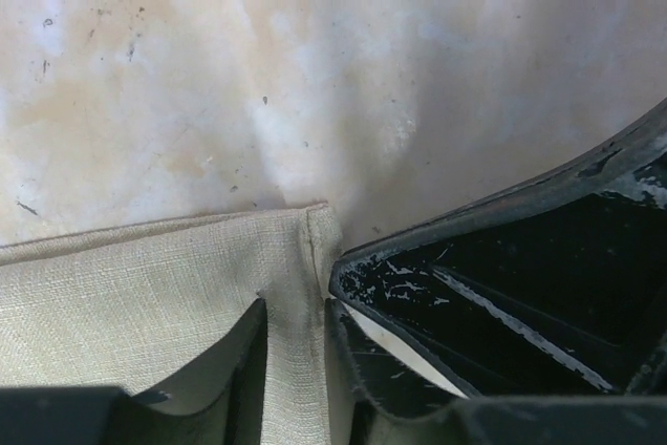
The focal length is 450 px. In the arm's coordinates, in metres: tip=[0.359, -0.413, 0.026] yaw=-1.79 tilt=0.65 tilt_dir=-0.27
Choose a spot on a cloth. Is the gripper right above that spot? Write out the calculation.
Cloth: at (93, 309)
Spot straight below the gripper: (296, 305)
Error right in the image ≈ -0.068 m
Error up in the image ≈ -0.002 m
Image right, in the arm's axes = (cos(yaw), sin(yaw)) = (cos(-1.79), sin(-1.79)) = (-0.217, -0.976)
Image up, in the arm's axes = (-sin(yaw), cos(yaw)) = (0.976, -0.217)
Move = error right × image right + error up × image up = -0.068 × (-0.217, -0.976) + (-0.002) × (0.976, -0.217) = (0.013, 0.067) m
Target = tip + move = (0.359, -0.413) + (0.013, 0.067) = (0.372, -0.346) m
Length of the move = √(0.013² + 0.067²) = 0.068 m
Lined up (within 0.02 m)? 0.068 ≥ 0.02, so no
